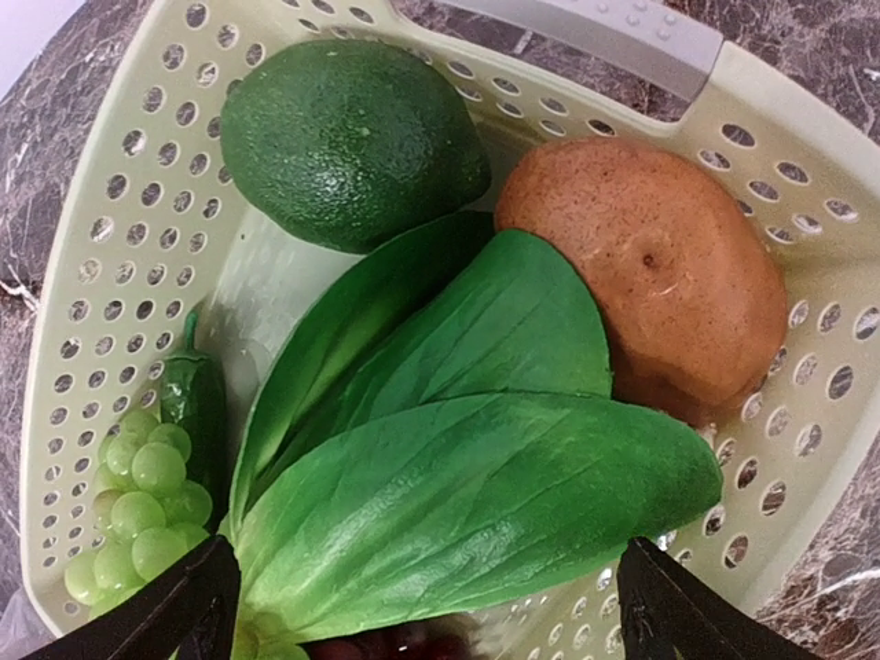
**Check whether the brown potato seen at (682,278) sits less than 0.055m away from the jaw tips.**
No

